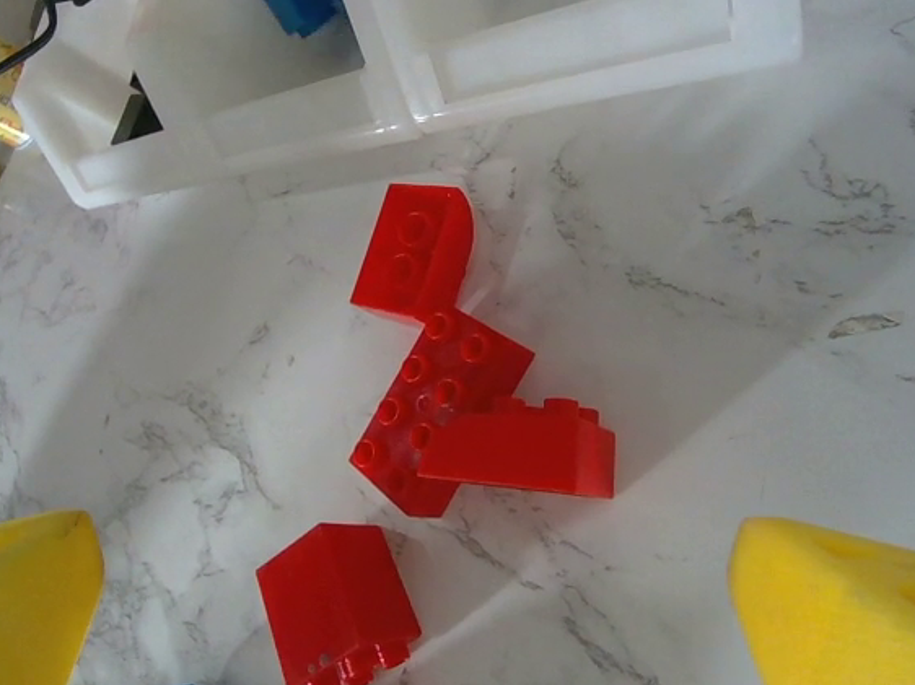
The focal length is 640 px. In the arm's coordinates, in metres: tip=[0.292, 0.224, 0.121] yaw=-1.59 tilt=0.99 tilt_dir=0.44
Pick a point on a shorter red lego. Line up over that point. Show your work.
Shorter red lego: pixel (554, 446)
Spot straight below the gripper: (638, 565)
Offset right in the picture ≈ -0.008 m
Offset up in the picture ≈ 0.028 m
Picture right, in the arm's axes = (cos(yaw), sin(yaw)) = (cos(-1.59), sin(-1.59)) = (-0.019, -1.000)
Picture up, in the arm's axes = (-sin(yaw), cos(yaw)) = (1.000, -0.019)
Move = offset right · picture right + offset up · picture up = -0.008 · (-0.019, -1.000) + 0.028 · (1.000, -0.019) = (0.028, 0.007) m
Target = tip + move = (0.292, 0.224) + (0.028, 0.007) = (0.320, 0.231) m
Length of the move = √(0.028² + 0.007²) = 0.029 m
Lined up already (within 0.02 m)? 0.029 ≥ 0.02, so no
